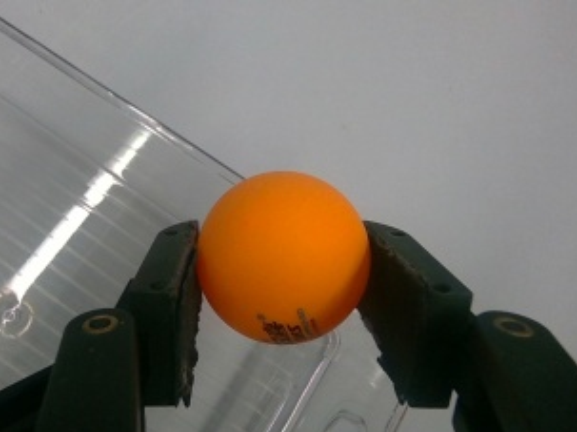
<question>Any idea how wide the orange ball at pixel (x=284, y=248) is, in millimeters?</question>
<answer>32mm.</answer>
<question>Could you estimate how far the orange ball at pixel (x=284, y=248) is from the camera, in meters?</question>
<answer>0.071m.</answer>
